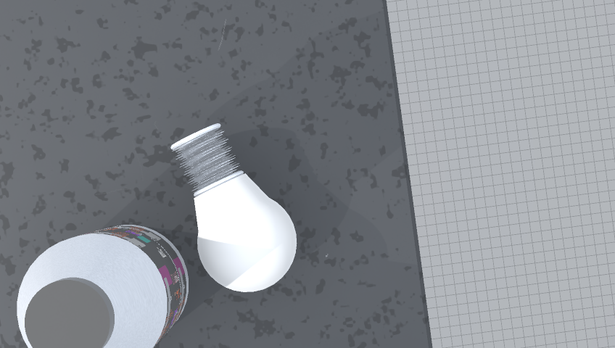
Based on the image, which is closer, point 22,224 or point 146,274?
point 146,274

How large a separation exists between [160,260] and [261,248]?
0.189 feet

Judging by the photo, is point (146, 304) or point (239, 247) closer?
point (146, 304)

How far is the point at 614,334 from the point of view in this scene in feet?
4.886

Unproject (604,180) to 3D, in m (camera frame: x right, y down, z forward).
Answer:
(0.295, 0.006, 1.489)

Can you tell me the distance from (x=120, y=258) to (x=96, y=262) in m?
0.013

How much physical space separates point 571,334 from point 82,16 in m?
0.896

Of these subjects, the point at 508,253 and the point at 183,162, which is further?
the point at 508,253

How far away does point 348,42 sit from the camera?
70.7 centimetres

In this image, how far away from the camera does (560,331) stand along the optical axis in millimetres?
1489

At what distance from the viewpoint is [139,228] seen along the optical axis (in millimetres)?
687

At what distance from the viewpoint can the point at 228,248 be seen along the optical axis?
26.10 inches

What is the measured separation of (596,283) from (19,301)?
99.6 cm

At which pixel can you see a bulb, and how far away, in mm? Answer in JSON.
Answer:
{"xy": [235, 218], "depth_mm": 665}

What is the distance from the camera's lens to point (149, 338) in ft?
1.888

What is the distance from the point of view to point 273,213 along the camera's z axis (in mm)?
671

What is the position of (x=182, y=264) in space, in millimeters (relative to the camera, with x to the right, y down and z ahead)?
(-58, 42, 694)

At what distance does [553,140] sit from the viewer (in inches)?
58.64
